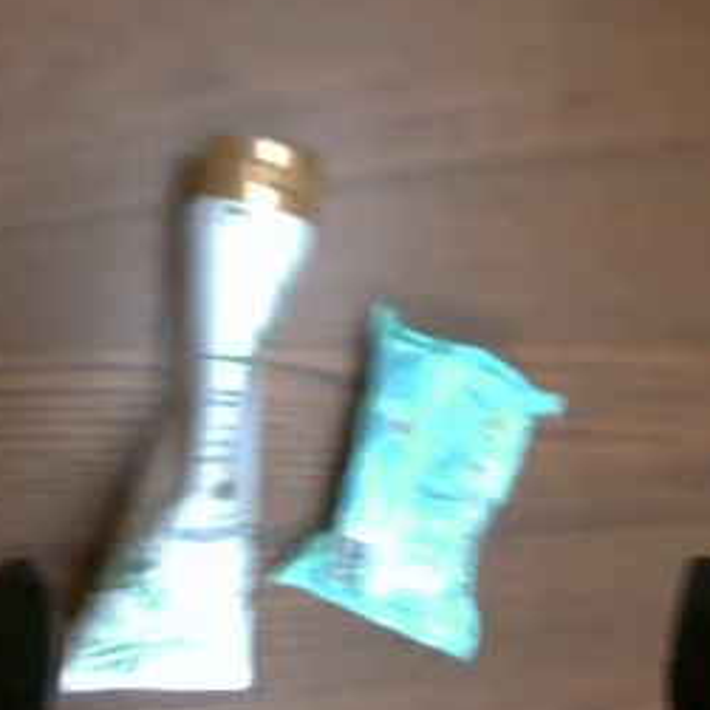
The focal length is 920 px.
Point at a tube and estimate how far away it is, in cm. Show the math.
Position in the image: (162, 637)
Endpoints: (153, 690), (289, 146)
Size in the image = sqrt((289 - 153)^2 + (690 - 146)^2) = 561 px
Actual size: about 20.4 cm
Distance from the camera = focal length * actual size / size in the image = 920 * 20.4 / 561 = 33.5 cm
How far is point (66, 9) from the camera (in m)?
0.376
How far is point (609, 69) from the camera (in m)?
0.440
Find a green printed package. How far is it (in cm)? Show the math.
Position in the image: (451, 408)
Endpoints: (372, 621), (474, 349)
Size in the image = sqrt((474 - 372)^2 + (621 - 349)^2) = 290 px
Actual size: about 11.8 cm
Distance from the camera = focal length * actual size / size in the image = 920 * 11.8 / 290 = 37.4 cm
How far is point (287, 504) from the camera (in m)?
0.382
